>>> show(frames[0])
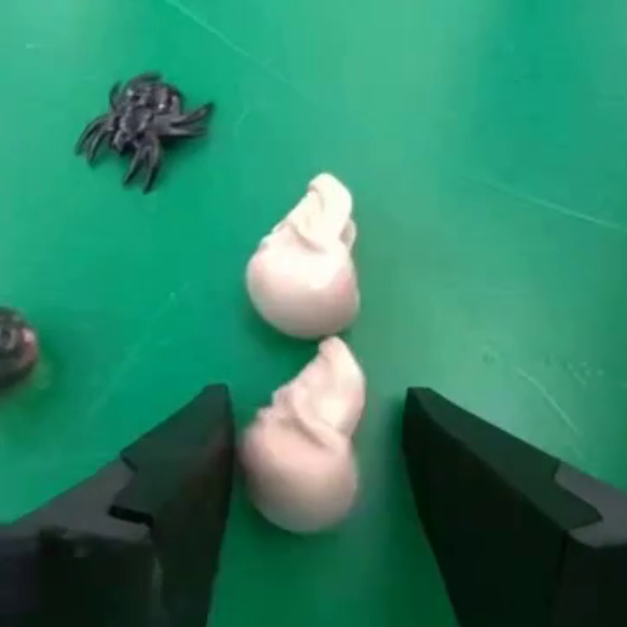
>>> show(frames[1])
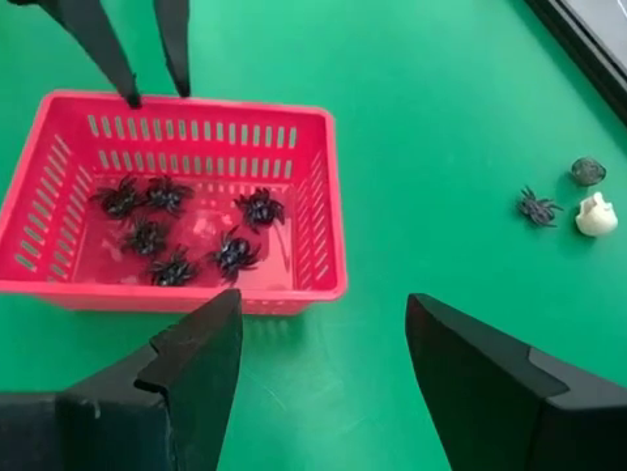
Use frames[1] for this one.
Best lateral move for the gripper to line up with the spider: right.
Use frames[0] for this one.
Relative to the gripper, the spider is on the left.
